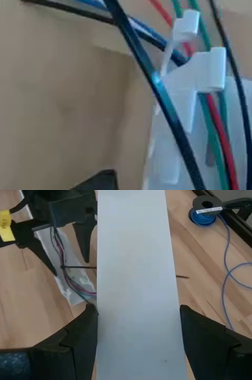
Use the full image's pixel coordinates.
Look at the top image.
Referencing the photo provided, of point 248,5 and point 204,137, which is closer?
point 204,137

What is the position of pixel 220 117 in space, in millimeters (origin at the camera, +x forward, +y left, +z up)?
(140, -35, -8)

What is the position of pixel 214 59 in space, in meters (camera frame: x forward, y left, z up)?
(0.115, -0.026, 0.010)

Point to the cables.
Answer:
(218, 144)

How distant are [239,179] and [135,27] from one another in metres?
0.07

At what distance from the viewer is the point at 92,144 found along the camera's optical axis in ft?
0.48

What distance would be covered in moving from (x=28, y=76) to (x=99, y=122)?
0.100ft

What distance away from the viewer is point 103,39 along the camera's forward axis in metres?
0.16

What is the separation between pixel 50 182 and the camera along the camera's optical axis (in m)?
0.14

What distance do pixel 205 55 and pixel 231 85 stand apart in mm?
38

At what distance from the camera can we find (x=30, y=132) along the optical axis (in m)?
0.15

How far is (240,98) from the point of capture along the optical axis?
0.15 metres

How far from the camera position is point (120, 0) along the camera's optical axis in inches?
6.36

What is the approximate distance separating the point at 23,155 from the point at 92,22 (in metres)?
0.06

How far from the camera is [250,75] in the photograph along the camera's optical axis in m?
0.16

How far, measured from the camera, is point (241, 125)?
5.70 inches
